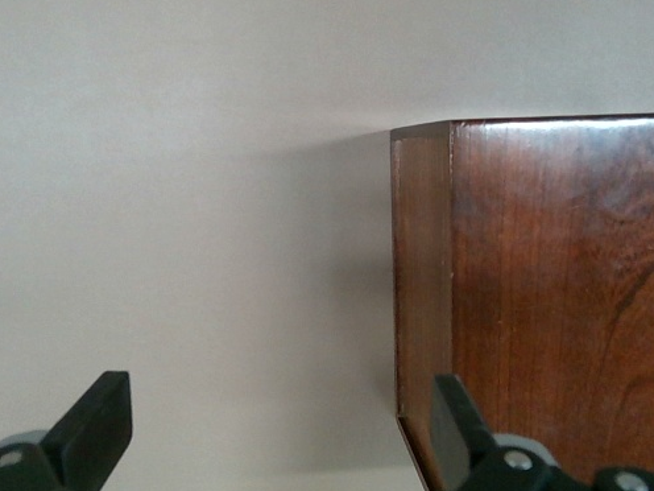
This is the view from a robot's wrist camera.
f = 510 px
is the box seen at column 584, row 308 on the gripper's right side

yes

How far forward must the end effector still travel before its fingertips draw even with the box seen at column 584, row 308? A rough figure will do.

22 cm

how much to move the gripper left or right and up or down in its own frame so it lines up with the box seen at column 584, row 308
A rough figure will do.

right by 22 cm / down by 3 cm

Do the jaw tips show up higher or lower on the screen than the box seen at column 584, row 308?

lower

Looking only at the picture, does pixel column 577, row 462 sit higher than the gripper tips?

no

